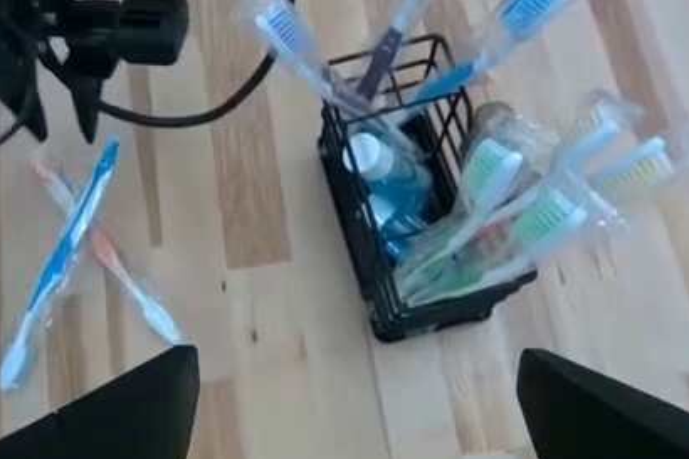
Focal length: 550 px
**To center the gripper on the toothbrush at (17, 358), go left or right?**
left

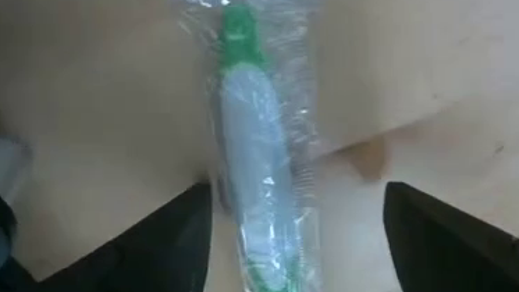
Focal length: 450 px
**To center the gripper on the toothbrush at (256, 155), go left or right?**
left

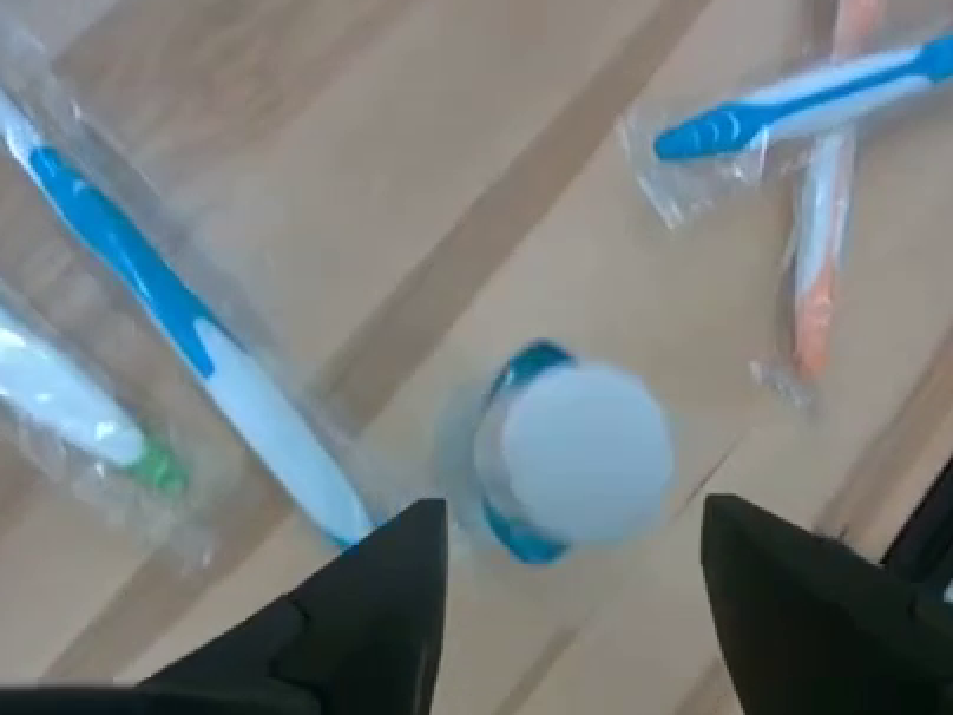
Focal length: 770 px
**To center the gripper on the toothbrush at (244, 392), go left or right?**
left

